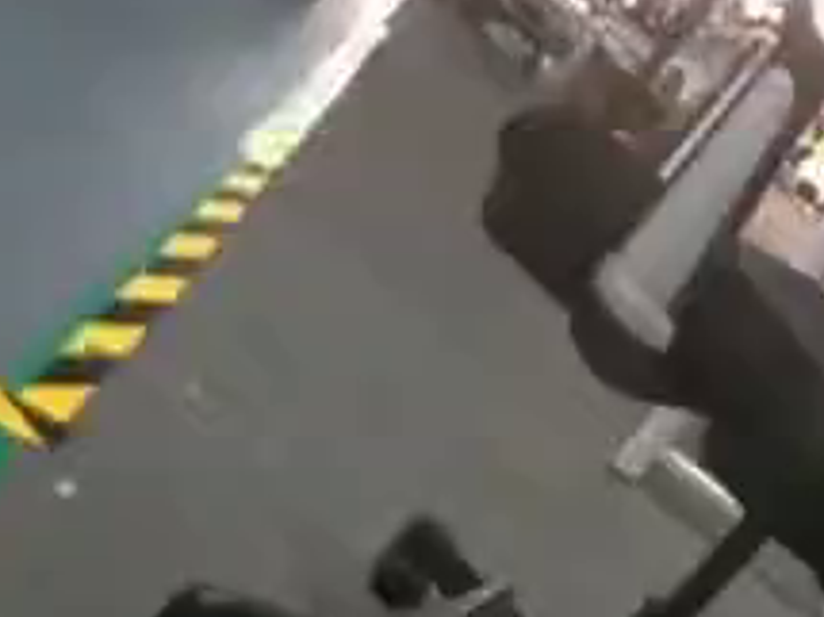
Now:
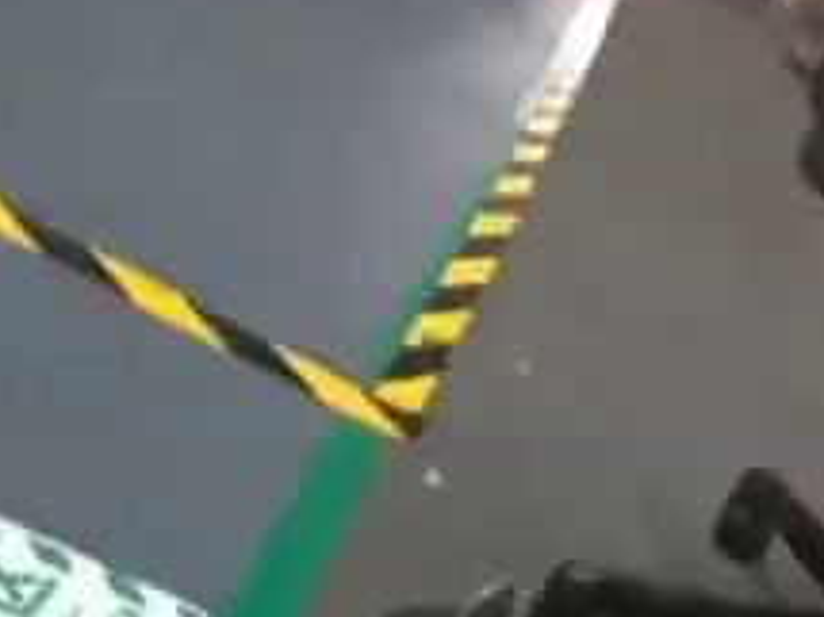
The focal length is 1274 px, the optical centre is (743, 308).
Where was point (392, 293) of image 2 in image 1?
[59, 299]
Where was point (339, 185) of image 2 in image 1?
[21, 181]
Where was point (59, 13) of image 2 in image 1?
out of view
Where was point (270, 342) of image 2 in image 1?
out of view
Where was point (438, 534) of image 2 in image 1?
[60, 548]
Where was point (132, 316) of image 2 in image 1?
out of view
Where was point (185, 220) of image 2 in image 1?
out of view
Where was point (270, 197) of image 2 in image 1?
out of view
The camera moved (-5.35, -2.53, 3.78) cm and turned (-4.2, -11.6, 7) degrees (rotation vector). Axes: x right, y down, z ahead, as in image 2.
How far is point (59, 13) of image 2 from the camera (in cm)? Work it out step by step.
Match in image 1: out of view, so can't triangulate
Depth by eye ≈ 160.4 cm
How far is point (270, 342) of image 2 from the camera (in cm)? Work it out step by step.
Match in image 1: out of view, so can't triangulate
Depth by eye ≈ 122.7 cm
